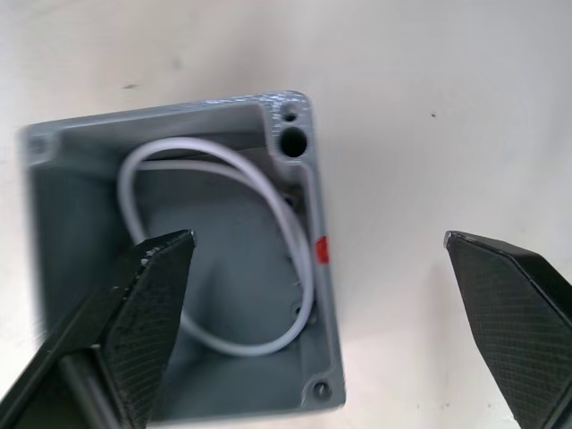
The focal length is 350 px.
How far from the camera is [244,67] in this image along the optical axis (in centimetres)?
12.3

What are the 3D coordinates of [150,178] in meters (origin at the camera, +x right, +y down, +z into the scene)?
(-0.044, -0.011, 0.113)

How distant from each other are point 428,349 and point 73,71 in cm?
15.6

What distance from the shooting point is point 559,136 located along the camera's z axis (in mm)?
123

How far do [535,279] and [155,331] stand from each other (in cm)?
7.5

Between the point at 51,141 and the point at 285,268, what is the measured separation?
75 millimetres

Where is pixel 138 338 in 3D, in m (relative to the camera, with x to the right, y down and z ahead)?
(-0.028, 0.023, 0.065)

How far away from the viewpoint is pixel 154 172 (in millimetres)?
112

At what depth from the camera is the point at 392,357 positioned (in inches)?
4.54

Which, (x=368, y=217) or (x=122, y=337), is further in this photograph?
(x=368, y=217)

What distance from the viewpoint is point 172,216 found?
0.374 ft

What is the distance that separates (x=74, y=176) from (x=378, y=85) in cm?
10.0

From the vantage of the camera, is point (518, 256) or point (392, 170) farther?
point (392, 170)

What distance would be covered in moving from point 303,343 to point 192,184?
62 millimetres

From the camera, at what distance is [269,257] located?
0.119 metres

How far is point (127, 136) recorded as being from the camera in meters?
0.088

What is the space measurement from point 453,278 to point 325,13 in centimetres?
10.1

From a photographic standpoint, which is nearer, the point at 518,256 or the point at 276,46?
the point at 518,256

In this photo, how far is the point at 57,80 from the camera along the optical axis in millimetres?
124

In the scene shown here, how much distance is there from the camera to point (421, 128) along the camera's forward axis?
4.82 inches

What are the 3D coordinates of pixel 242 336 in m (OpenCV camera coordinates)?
(-0.015, 0.042, 0.119)
